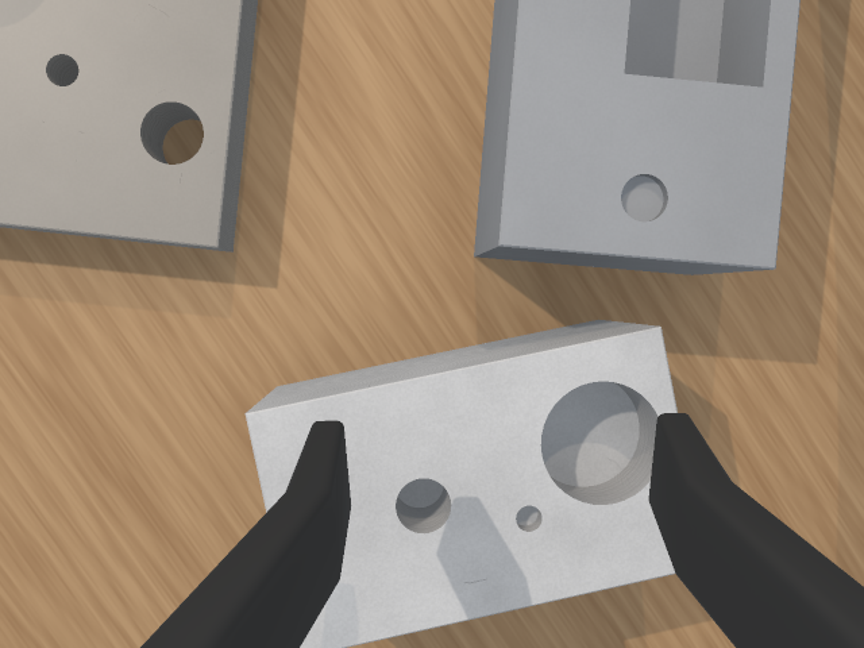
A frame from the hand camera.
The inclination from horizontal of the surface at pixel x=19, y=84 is 0 deg.
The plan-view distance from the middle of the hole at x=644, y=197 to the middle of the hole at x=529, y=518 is 9 cm.
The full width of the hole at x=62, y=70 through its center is 1 cm.
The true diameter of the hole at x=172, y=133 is 2 cm.
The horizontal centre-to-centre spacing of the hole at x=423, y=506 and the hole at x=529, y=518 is 3 cm.
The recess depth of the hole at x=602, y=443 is 2 cm.
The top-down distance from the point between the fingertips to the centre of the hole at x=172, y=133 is 12 cm.
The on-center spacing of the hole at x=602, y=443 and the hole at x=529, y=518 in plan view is 3 cm.
